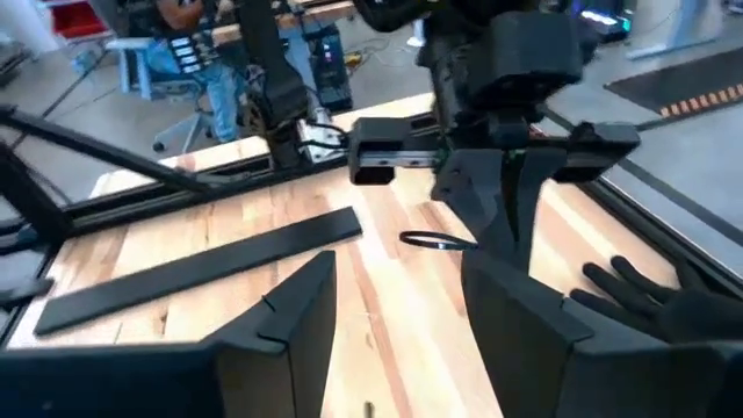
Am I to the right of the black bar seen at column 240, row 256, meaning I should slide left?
Yep.
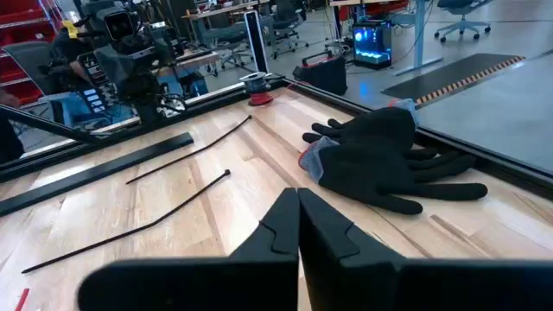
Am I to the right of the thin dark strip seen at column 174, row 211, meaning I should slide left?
Yep.
